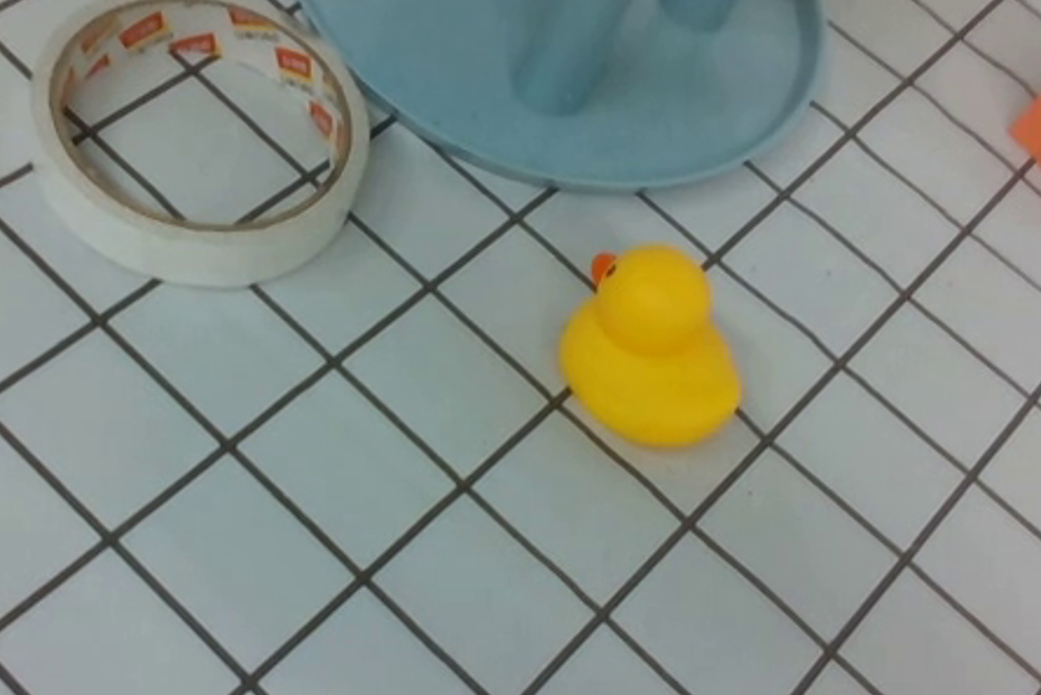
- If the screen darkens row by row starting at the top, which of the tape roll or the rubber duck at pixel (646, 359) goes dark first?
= the tape roll
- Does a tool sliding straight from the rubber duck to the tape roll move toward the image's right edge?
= no
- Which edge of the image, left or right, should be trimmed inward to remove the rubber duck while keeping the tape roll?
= right
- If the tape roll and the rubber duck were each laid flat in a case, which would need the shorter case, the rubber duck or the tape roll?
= the rubber duck
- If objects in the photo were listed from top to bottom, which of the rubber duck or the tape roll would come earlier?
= the tape roll
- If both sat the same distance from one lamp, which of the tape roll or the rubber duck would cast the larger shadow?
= the tape roll
